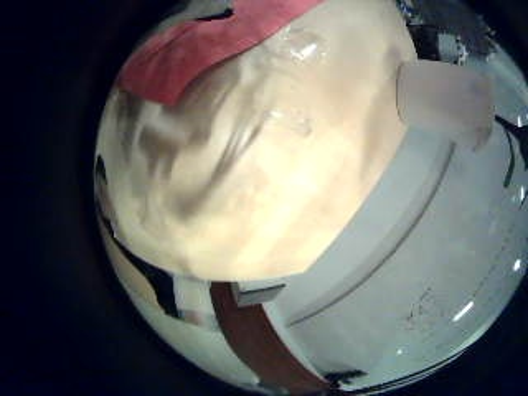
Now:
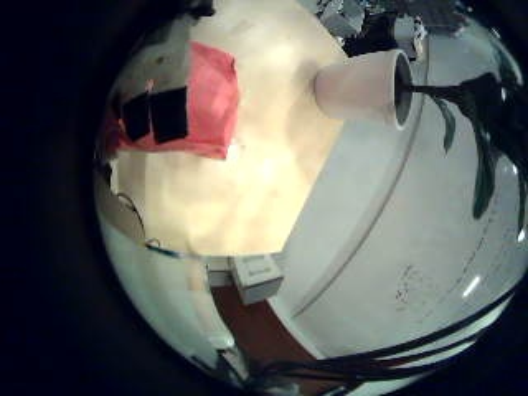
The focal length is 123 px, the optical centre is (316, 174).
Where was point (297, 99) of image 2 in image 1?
[384, 85]
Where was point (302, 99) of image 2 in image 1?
[387, 88]
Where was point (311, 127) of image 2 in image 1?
[385, 126]
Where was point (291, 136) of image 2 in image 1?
[367, 131]
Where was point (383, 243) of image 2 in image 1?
[406, 265]
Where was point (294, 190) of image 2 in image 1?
[346, 205]
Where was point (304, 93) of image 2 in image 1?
[389, 80]
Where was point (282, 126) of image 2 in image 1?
[364, 114]
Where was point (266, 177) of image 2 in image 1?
[324, 185]
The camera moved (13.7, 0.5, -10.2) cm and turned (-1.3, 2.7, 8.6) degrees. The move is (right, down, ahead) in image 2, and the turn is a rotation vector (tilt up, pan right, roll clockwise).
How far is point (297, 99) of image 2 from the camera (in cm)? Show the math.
Same point in image 1: (384, 85)
Lens distortion: too large to triangulate
Estimated depth ≈ 28.3 cm
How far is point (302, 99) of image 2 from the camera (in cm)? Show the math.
Same point in image 1: (387, 88)
Lens distortion: too large to triangulate
Estimated depth ≈ 29.1 cm
